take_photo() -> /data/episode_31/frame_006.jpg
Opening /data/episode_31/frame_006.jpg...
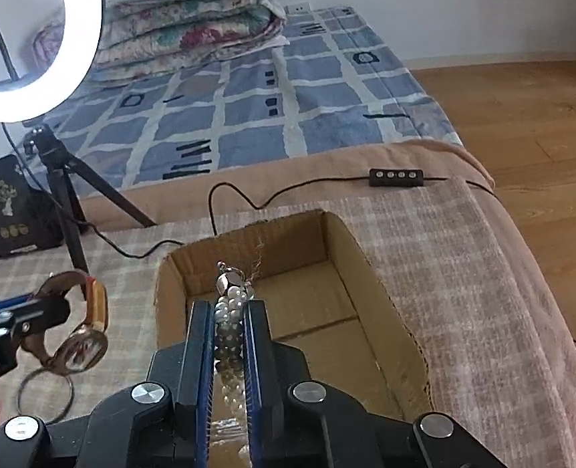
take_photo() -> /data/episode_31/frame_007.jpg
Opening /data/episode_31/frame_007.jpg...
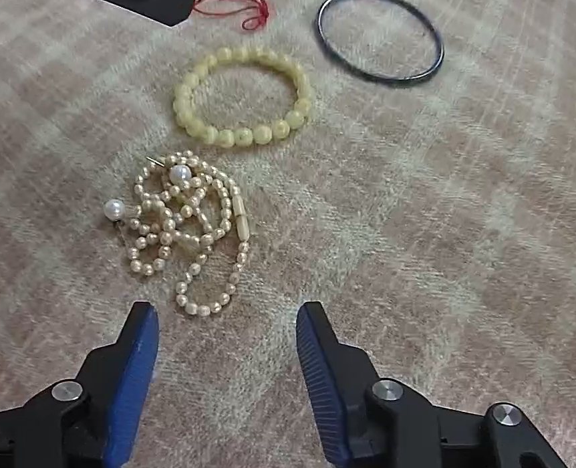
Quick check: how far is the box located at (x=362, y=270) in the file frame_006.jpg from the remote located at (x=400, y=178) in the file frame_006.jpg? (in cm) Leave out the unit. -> 19.6
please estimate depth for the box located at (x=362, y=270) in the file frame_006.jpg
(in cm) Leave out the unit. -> 33.8
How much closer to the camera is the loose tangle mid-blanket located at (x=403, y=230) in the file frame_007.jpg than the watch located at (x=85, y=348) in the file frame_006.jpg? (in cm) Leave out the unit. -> 3.4
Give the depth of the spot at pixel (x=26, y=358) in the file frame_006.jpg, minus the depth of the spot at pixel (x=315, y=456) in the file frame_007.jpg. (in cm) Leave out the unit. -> 24.7
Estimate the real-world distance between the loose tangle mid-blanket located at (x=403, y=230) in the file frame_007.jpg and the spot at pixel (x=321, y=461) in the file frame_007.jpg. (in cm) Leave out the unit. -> 8.8
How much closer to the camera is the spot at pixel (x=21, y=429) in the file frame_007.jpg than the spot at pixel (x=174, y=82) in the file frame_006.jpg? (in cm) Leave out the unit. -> 92.1
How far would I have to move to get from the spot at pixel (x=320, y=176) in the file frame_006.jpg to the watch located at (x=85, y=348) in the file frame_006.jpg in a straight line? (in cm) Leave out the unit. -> 39.8
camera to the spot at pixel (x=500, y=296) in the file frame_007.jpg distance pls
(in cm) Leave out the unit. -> 14.4
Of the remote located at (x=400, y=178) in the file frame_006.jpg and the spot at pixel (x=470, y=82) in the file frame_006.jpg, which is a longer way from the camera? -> spot at pixel (x=470, y=82) in the file frame_006.jpg
